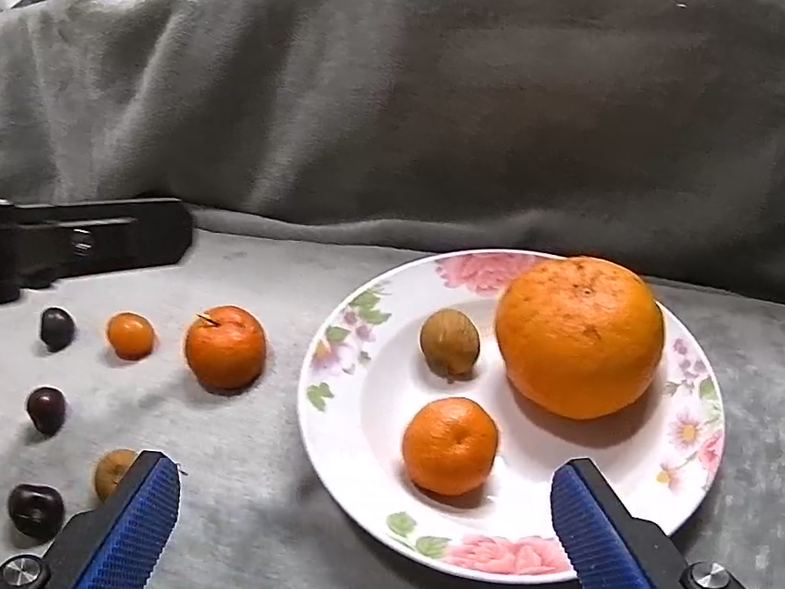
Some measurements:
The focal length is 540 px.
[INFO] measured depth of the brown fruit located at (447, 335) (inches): 10
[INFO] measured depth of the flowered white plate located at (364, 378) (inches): 9
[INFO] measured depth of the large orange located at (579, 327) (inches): 8
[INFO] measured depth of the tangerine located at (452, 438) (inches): 8
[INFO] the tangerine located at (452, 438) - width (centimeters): 4
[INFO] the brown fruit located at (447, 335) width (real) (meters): 0.03
